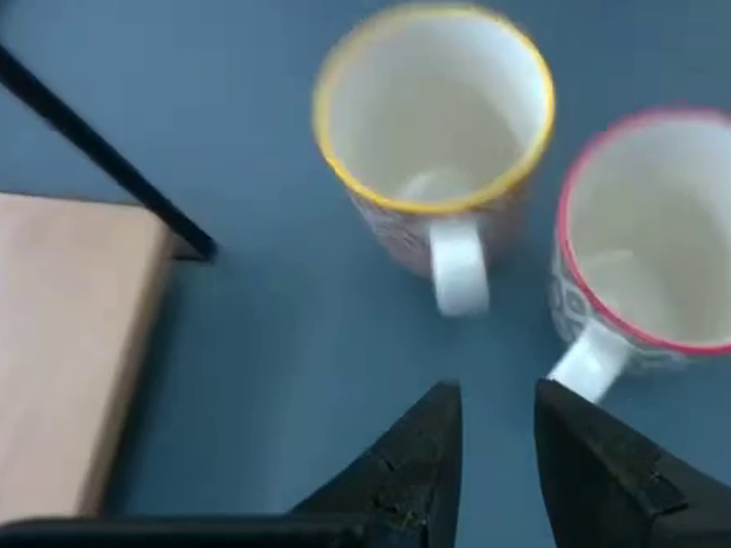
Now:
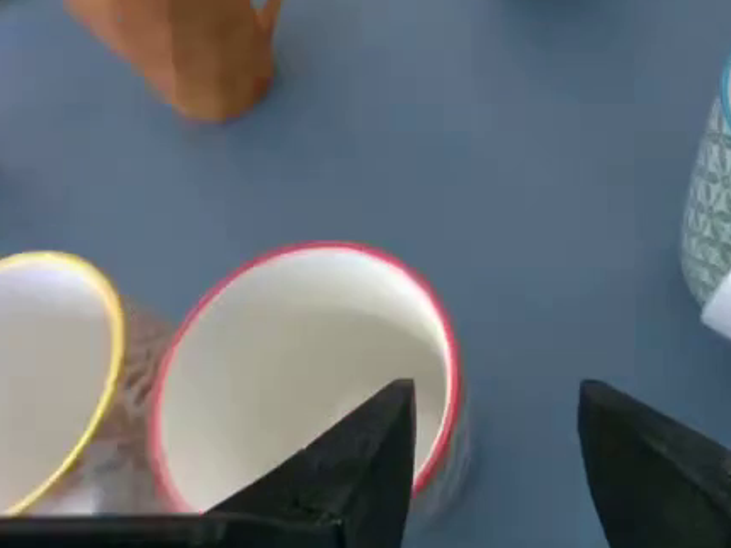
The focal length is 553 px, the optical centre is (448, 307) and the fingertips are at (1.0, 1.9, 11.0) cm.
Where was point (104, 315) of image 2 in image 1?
[538, 102]
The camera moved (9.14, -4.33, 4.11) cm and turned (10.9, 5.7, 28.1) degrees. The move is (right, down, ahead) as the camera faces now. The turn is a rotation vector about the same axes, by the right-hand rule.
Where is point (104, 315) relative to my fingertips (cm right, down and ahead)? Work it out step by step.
In image 1: (538, 102)
Lens distortion: small
With the camera's turn undone = (538, 102) rotated by (-10.9, -5.7, -28.1) degrees = (405, 208)
Disparity in x = 405 − 104 = 301 px
Pixels from centre = 405 − 448 = -43 px
Depth = (focal length × move right − pixels from centre × move ahead) ÷ disparity = (553 × 9.14 − (-43) × 4.11) ÷ 301 = (5054.42 − (-176.73)) ÷ 301 = 5231.15 ÷ 301 = 17.4 cm
Right of the camera = (x − centre x) × depth ÷ focal length = (104 − 448) × 17.4 ÷ 553 = -10.8 cm
Down from the camera = (y − centre y) × depth ÷ focal length = (315 − 307) × 17.4 ÷ 553 = 0.3 cm
From the fingertips = (right, down, depth) − fingertips = (-10.8, 0.3, 17.4) − (1.0, 1.9, 11.0) = (-11.8, -1.6, 6.4) cm
Between the fingers? no
